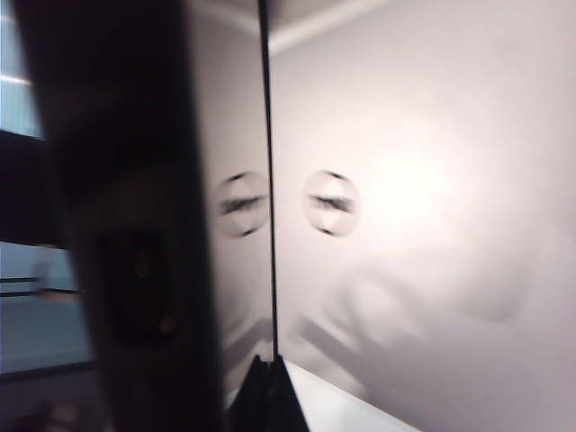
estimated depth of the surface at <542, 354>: 0.17m
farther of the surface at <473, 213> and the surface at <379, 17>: The surface at <379, 17>
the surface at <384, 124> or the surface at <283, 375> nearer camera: The surface at <283, 375>
